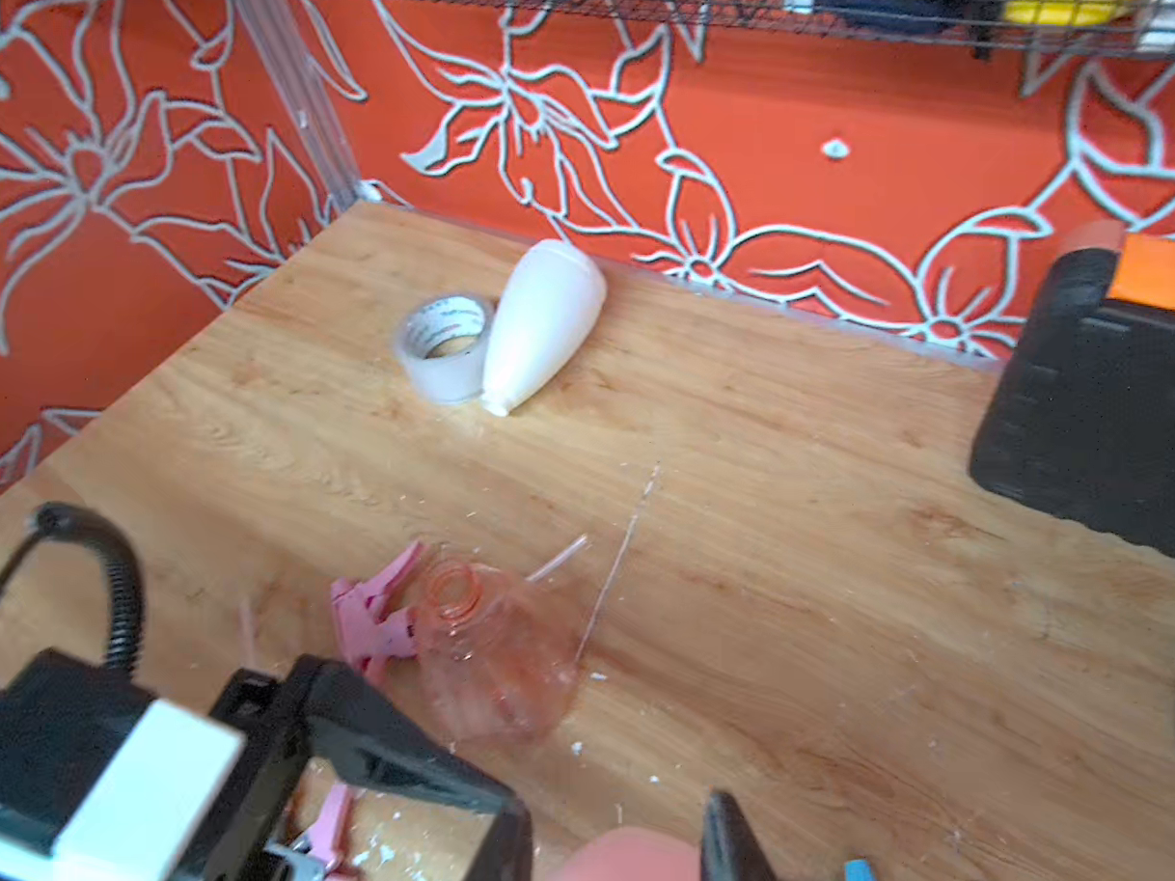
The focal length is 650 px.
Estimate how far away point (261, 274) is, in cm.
81.1
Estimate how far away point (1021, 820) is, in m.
0.346
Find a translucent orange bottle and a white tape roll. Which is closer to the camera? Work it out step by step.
Translucent orange bottle: at (495, 638), depth: about 34.0 cm
White tape roll: at (456, 316), depth: about 61.8 cm
Compare the depths: 34.0 < 61.8
Closer: translucent orange bottle
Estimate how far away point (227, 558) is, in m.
0.522
